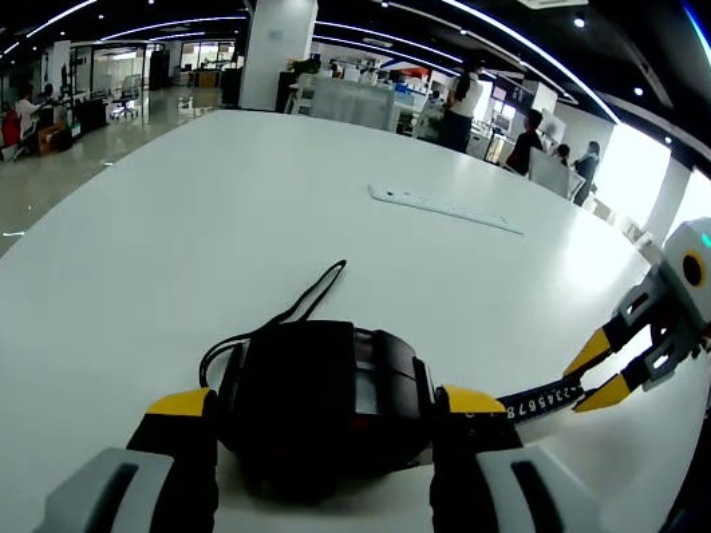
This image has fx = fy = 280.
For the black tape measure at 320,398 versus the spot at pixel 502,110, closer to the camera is the black tape measure at 320,398.
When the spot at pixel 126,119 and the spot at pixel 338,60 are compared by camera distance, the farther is the spot at pixel 338,60.
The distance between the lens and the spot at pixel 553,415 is 0.16 m.
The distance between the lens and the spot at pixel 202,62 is 4.31 m.
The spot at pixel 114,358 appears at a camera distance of 0.12 m.
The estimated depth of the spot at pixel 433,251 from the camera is 0.32 m.
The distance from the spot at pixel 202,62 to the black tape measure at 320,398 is 6.99 m.
